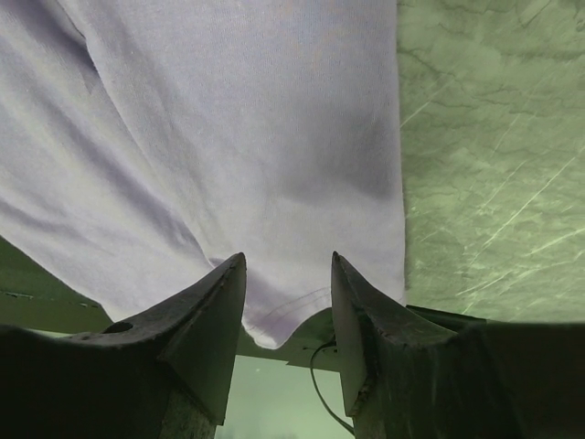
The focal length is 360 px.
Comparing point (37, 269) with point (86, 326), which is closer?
point (37, 269)

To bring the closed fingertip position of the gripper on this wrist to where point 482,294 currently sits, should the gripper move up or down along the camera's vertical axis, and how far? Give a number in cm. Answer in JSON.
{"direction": "down", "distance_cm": 3.9}

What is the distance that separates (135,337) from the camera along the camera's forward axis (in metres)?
0.065

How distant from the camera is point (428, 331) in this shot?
0.070 metres

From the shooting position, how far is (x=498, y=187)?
0.188m

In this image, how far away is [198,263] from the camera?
8.65 inches

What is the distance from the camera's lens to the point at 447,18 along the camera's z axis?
0.128m

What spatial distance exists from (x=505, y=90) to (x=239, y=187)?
0.128m

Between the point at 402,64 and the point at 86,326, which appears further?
the point at 86,326

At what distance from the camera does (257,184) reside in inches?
7.20

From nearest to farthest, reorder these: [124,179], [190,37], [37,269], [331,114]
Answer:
1. [190,37]
2. [331,114]
3. [124,179]
4. [37,269]

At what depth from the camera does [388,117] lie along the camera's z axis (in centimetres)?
15.7

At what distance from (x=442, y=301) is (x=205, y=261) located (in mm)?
179

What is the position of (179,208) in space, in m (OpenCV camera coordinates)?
(-0.062, -0.004, 0.184)

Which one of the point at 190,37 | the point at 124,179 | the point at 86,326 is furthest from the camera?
the point at 86,326

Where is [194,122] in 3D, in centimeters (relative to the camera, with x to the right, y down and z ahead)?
(-4.5, -4.1, 15.5)

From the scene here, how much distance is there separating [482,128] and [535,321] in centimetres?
22.0

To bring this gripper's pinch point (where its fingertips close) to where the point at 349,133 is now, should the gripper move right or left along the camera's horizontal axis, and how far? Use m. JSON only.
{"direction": "right", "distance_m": 0.028}

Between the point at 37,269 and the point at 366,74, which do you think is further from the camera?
the point at 37,269

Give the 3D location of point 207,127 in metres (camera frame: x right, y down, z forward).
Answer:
(-0.040, -0.039, 0.157)

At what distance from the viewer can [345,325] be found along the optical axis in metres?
0.099

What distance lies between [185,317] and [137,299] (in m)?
0.184

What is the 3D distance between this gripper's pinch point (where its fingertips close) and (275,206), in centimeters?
5.2

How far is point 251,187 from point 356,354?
0.121 metres

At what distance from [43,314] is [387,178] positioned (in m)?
0.266

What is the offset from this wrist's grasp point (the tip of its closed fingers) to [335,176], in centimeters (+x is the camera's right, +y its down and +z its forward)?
(2.3, -3.9, 3.1)

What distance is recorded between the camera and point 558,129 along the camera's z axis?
16.3 cm
